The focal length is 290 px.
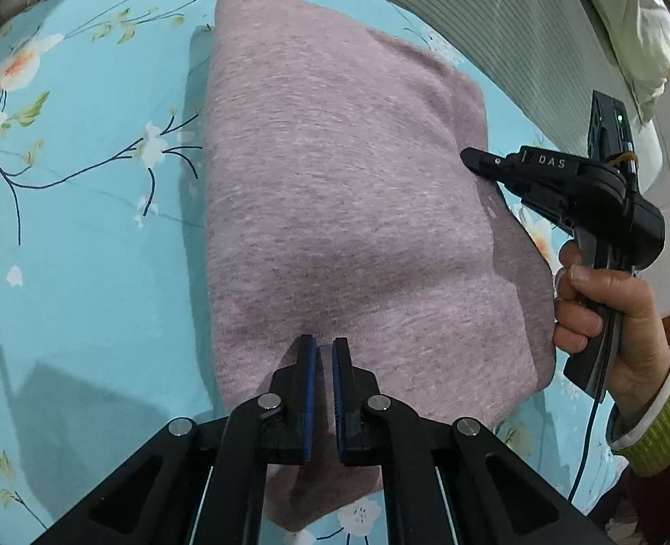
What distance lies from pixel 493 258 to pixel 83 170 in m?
0.246

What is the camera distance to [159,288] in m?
0.114

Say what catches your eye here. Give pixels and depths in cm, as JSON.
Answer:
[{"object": "blue floral bedsheet", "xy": [74, 255], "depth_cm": 9.5}]

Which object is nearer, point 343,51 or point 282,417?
point 282,417

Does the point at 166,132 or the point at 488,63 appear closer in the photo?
the point at 166,132

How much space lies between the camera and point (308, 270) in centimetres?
11.0

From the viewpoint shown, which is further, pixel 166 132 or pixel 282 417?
pixel 166 132

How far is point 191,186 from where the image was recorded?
0.436 ft

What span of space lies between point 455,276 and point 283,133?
112 millimetres

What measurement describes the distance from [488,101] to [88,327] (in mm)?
458

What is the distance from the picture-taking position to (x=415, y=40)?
25.4 cm

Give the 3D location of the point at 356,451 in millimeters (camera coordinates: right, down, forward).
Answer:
(6, 46, 65)

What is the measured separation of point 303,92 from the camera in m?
0.126

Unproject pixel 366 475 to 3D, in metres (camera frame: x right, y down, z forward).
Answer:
(0.014, 0.088, 0.103)

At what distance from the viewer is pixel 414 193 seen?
14.2 cm

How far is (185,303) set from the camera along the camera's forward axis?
0.385 feet

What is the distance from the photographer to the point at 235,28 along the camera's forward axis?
123 millimetres

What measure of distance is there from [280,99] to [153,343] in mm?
126
